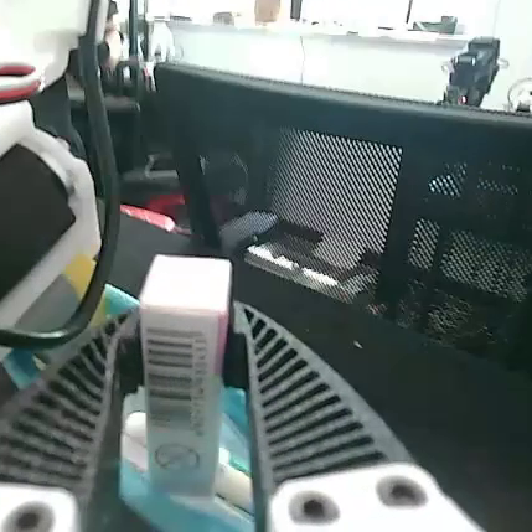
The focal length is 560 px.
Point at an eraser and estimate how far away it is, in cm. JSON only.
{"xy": [182, 371], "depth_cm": 12.2}
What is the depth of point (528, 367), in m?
0.47
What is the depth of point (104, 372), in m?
0.10
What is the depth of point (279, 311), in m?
0.47
